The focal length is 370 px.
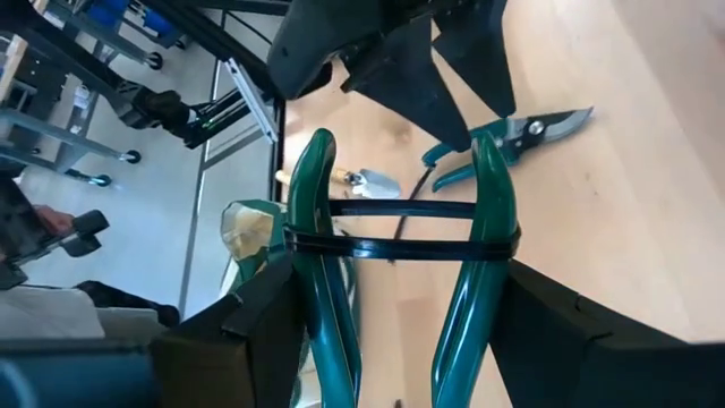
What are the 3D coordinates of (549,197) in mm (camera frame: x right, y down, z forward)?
(175, -4, 340)

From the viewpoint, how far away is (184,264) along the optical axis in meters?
2.29

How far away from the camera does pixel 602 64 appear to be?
352 mm

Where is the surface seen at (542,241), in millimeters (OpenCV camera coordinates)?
(163, 36, 331)

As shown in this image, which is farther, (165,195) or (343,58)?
(165,195)

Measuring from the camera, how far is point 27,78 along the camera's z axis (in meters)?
3.09

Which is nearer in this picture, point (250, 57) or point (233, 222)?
point (233, 222)

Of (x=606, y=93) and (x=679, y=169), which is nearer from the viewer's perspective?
(x=679, y=169)

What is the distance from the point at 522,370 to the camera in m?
0.08

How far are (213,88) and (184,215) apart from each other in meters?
1.05

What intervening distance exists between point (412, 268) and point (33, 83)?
4.09m

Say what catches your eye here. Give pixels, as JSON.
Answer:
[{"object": "black band", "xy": [395, 249]}]

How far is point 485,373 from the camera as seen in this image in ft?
1.06

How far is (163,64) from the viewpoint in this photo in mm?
3659

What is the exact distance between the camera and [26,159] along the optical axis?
3.17 m

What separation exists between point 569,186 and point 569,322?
1.024 ft

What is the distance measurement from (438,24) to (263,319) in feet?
0.78

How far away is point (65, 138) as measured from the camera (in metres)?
2.93
